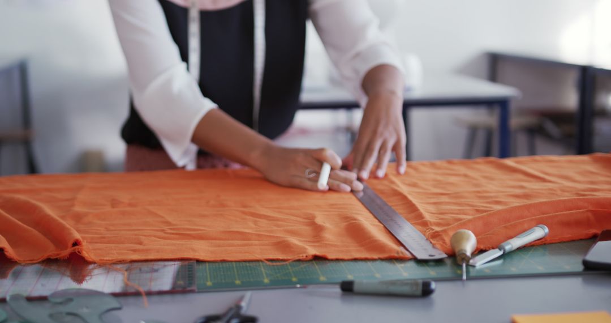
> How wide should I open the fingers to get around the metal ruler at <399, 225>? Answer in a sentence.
The real width of the metal ruler at <399, 225> is roughly 0.1 feet.
